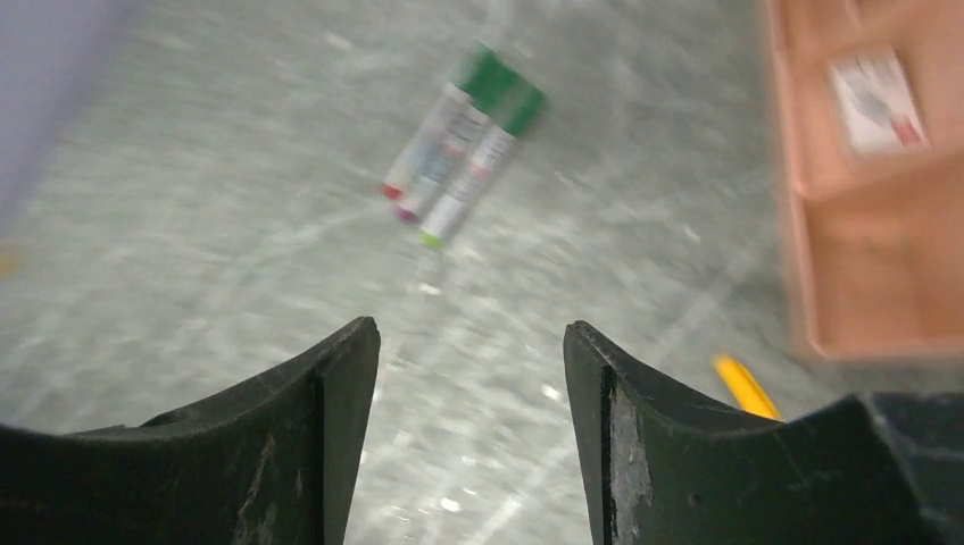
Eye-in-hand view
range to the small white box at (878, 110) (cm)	25.2
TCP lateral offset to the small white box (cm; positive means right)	+20.5
